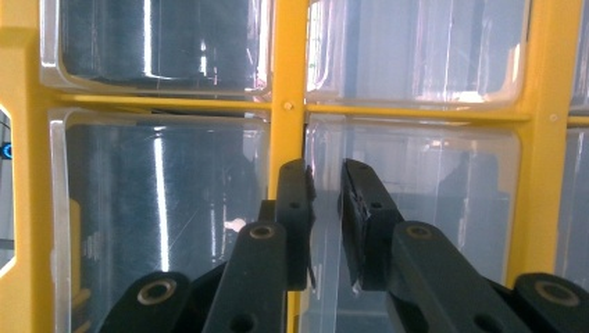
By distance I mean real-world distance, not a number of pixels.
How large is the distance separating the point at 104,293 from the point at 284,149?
87 millimetres

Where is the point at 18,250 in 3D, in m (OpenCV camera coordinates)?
(-0.095, 0.029, 0.103)

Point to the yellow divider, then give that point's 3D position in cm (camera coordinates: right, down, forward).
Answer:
[289, 131], at (-0.2, -1.1, 9.2)

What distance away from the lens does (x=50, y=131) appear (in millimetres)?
105

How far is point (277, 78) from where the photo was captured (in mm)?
104

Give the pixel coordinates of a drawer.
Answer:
(417, 208)

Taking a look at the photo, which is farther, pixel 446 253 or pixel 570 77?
pixel 570 77

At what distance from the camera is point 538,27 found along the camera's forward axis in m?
0.107

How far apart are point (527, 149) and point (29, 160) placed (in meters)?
0.173

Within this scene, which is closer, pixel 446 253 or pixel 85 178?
pixel 446 253

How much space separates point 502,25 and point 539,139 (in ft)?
0.151

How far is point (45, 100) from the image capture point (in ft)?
0.340

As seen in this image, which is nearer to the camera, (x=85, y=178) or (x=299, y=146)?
(x=299, y=146)

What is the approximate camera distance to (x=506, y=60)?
0.101 meters

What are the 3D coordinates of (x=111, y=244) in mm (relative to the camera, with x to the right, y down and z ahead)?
(-69, 30, 113)

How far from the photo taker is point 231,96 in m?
0.106

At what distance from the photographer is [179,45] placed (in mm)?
119

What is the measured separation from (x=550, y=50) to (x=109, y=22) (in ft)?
0.533

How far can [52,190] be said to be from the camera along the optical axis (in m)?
0.106
